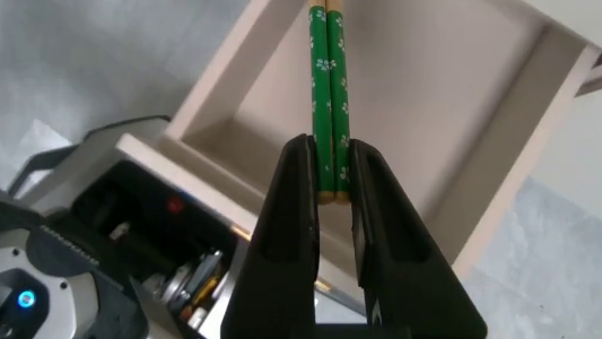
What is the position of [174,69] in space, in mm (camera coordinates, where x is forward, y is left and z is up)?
(901, 310, 246)

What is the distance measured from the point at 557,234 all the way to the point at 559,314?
193mm

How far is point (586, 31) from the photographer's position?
0.36 meters

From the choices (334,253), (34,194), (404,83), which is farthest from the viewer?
(34,194)

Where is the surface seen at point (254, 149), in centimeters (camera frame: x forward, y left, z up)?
(54.3, 6.8, 2.9)

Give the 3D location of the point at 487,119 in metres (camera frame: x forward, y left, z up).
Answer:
(0.508, -0.258, 0.070)

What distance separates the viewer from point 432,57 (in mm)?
515

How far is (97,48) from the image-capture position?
90.7 cm

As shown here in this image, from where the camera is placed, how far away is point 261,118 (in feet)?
1.78

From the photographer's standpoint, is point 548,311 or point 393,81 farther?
point 548,311

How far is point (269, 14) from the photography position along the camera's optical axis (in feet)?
1.42

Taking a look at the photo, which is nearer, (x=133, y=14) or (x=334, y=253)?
(x=334, y=253)

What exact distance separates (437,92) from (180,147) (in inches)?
13.92

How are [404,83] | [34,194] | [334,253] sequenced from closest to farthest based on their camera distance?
[334,253] → [404,83] → [34,194]

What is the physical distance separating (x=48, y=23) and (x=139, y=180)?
53.0cm

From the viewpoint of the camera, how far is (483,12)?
0.51m

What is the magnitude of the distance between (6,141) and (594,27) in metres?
1.20

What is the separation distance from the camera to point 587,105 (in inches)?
18.66

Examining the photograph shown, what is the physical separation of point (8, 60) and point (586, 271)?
1.51m

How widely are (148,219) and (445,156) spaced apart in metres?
0.58

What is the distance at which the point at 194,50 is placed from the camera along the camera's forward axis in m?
0.90

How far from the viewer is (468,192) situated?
0.46 meters

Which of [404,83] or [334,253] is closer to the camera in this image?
[334,253]
